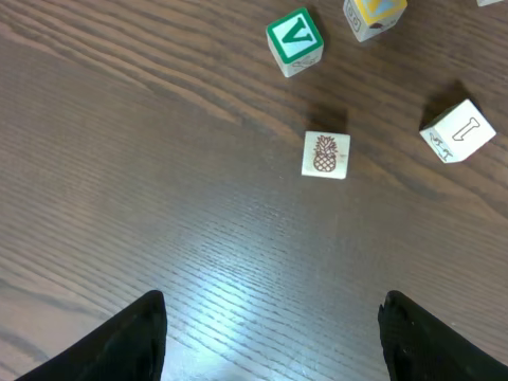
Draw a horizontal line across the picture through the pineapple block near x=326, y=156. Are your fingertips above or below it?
below
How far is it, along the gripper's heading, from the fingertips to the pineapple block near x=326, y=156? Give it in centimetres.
14.7 centimetres
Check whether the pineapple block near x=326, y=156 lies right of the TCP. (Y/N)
Y
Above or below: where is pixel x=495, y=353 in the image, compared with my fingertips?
below
